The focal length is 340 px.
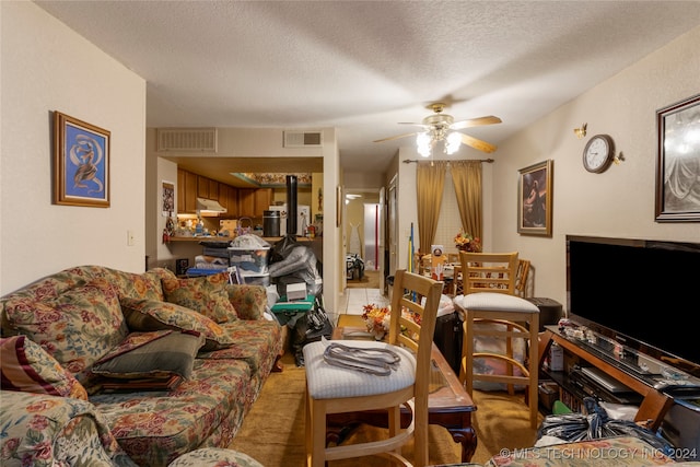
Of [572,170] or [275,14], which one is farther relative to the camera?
[572,170]

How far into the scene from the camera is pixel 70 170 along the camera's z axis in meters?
2.06

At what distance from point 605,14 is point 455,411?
2.26 m

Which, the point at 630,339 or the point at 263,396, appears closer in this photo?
the point at 630,339

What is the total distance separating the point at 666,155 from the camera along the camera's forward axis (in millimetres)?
2148

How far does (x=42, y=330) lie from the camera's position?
1.48 meters

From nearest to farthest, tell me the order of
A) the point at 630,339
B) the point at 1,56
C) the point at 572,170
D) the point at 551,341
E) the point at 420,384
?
the point at 420,384 < the point at 1,56 < the point at 630,339 < the point at 551,341 < the point at 572,170

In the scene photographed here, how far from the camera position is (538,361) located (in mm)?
2402

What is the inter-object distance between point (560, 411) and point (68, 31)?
3.78 metres

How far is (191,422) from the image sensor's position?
1370 millimetres

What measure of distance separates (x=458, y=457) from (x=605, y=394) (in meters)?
0.92

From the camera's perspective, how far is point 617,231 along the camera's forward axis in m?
2.58

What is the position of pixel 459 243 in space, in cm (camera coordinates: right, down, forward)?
(141, 13, 430)

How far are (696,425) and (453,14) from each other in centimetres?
227

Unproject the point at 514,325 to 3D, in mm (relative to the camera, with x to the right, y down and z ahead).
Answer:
(1372, 766, 2795)

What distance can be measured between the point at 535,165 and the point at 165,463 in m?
4.07

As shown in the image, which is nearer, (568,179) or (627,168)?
(627,168)

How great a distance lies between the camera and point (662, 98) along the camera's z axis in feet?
7.18

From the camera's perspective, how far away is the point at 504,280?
108 inches

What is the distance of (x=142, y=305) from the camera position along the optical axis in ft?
6.40

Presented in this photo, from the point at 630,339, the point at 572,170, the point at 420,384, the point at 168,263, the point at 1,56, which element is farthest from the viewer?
the point at 168,263

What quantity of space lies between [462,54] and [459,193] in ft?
9.71

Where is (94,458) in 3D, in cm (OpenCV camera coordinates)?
(-72, 63, 94)
